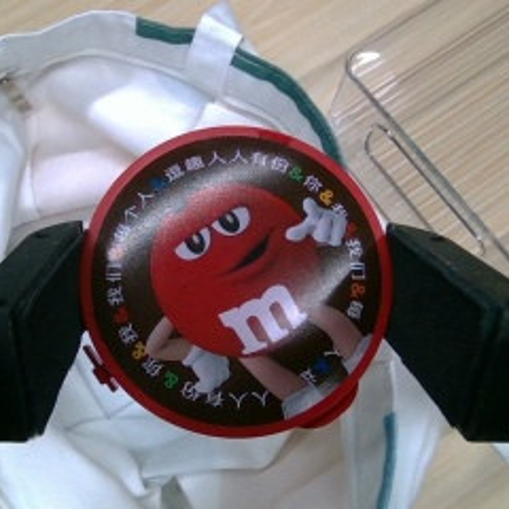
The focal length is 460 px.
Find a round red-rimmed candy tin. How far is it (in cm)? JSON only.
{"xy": [236, 259], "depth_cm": 8.1}
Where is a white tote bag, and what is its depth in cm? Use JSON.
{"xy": [92, 88], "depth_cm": 27.5}
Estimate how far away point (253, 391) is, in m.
0.079
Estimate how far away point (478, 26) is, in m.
0.320
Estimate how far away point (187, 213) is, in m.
0.084
